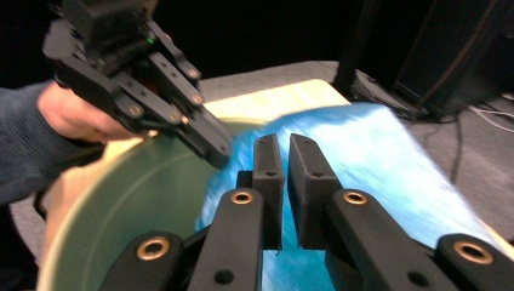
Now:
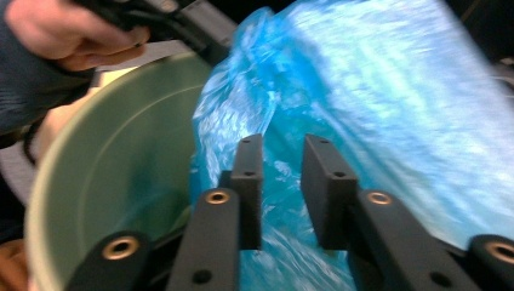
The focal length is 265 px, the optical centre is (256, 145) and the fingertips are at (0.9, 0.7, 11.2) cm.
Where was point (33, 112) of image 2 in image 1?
[51, 179]
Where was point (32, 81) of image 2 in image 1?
[52, 154]
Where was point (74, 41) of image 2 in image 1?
[90, 130]
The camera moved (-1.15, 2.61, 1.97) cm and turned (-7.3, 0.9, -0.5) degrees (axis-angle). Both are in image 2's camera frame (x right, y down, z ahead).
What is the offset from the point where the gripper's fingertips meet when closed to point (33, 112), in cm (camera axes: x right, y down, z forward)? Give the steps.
In image 1: (51, 179)
Lens distortion: small
With the camera's turn undone = (51, 179) rotated by (7.3, -0.9, 0.5) degrees = (46, 143)
Parallax in y = 143 - 112 = 31 px
Pixels from centre = 143 - 145 = -2 px
Depth = (focal length * move down - pixels from centre * move ahead) / parallax = (265 * 2.61 - (-2) * 1.97) / 31 = (691.65 - (-3.94)) / 31 = 695.59 / 31 = 22.4 cm
Right of the camera ≈ -19.1 cm
Down from the camera ≈ -2.8 cm
Offset = (right, down, depth) - fingertips = (-19.1, -2.8, 22.4) - (0.9, 0.7, 11.2) = (-20.0, -3.5, 11.2) cm
Would closing now pinch that exact spot? no
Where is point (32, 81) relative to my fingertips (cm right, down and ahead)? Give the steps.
In image 1: (52, 154)
Lens distortion: small
With the camera's turn undone = (52, 154) rotated by (7.3, -0.9, 0.5) degrees = (44, 118)
Parallax in y = 118 - 81 = 37 px
Pixels from centre = 118 - 145 = -27 px
Depth = (focal length * move down - pixels from centre * move ahead) / parallax = (265 * 2.61 - (-27) * 1.97) / 37 = (691.65 - (-53.19)) / 37 = 744.84 / 37 = 20.1 cm
Right of the camera ≈ -17.2 cm
Down from the camera ≈ -4.9 cm
Offset = (right, down, depth) - fingertips = (-17.2, -4.9, 20.1) - (0.9, 0.7, 11.2) = (-18.1, -5.6, 8.9) cm
Would closing now pinch that exact spot? no
